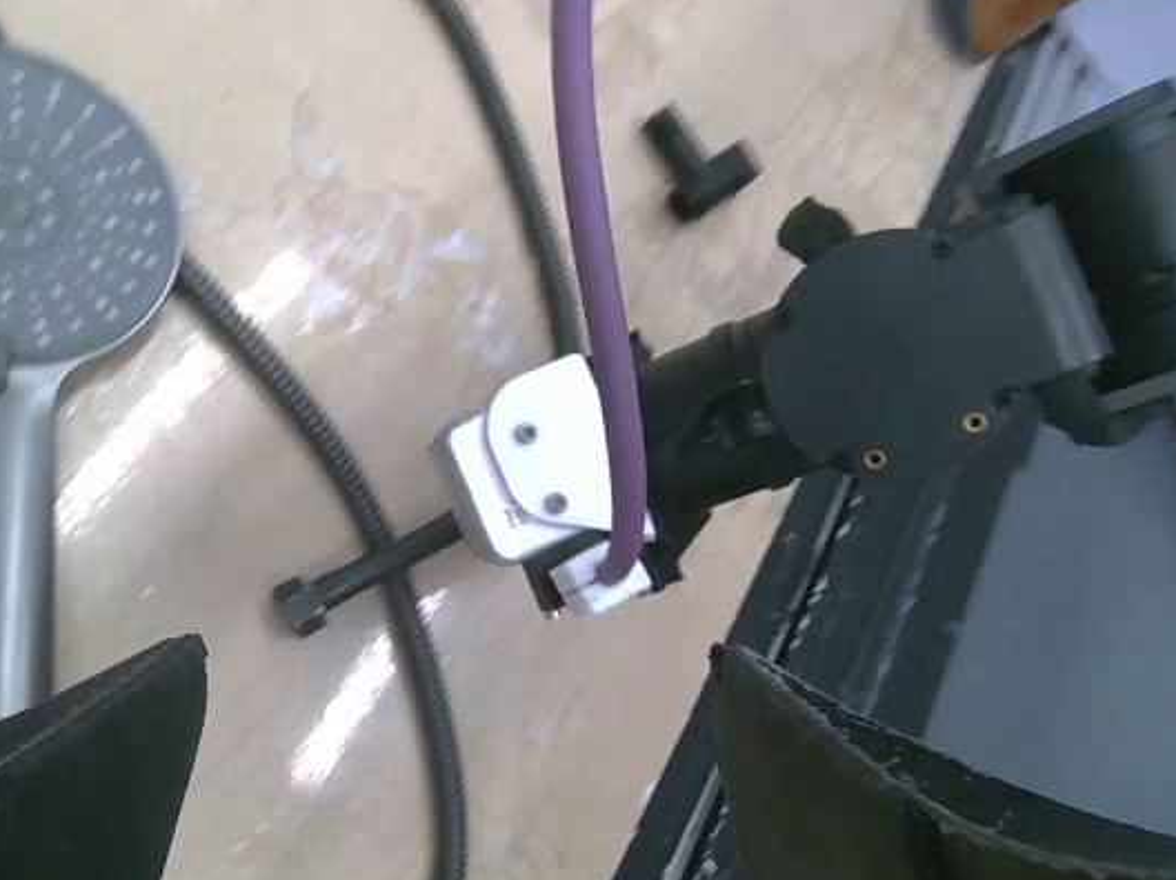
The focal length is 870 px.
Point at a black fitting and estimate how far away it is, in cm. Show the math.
Pixel: (705, 181)
Edges: (664, 109), (723, 198)
Size in pixels = sqrt((723 - 664)**2 + (198 - 109)**2) = 107 px
True size ~ 6.0 cm
Depth = focal length * true size / size in pixels = 870 * 6.0 / 107 = 48.8 cm
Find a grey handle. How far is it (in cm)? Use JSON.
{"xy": [10, 425], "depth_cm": 30.4}
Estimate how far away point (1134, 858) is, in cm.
6.5
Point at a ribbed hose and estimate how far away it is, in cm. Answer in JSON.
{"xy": [559, 292], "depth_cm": 44.7}
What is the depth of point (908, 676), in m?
0.519
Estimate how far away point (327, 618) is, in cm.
36.6
